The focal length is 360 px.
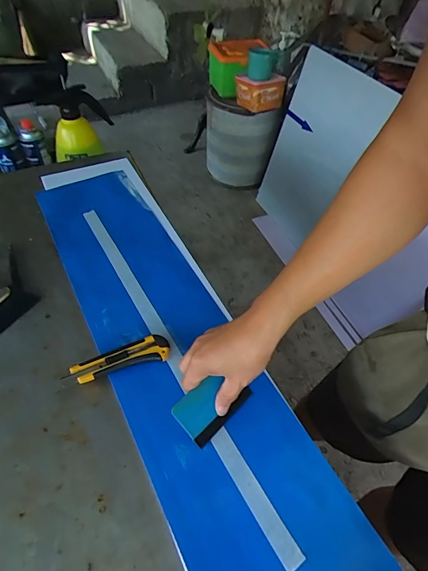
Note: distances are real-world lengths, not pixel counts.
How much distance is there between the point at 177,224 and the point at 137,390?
142.6cm

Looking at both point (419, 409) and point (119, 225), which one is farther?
point (119, 225)

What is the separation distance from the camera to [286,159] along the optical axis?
1902 mm

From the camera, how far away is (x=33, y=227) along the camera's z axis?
698mm

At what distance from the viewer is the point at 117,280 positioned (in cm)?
63.6

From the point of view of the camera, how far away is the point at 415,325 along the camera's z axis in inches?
19.31

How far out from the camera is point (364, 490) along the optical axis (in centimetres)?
109.3

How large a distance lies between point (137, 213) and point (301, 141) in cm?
139.3

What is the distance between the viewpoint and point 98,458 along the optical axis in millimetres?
449

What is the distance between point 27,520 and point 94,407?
0.136 m

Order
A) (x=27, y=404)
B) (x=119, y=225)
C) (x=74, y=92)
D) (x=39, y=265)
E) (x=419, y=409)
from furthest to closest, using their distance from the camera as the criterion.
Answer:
(x=74, y=92) > (x=119, y=225) > (x=39, y=265) > (x=27, y=404) > (x=419, y=409)

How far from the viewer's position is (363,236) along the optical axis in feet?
1.244

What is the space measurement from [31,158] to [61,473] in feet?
2.752

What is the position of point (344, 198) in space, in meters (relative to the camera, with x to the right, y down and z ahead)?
(0.137, -0.091, 0.380)

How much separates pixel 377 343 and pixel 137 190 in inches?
22.68

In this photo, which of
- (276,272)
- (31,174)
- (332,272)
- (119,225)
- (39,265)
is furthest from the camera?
(276,272)

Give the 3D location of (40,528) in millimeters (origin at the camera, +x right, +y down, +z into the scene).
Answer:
(-192, 269, 403)

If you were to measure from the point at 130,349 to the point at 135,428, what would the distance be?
4.24 inches

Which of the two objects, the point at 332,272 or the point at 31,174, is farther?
the point at 31,174

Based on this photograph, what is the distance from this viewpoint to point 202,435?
0.454 meters

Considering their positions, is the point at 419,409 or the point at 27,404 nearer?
the point at 419,409

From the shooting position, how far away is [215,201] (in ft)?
6.572

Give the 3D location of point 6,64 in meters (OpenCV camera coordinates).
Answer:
(-0.698, -0.743, 1.227)
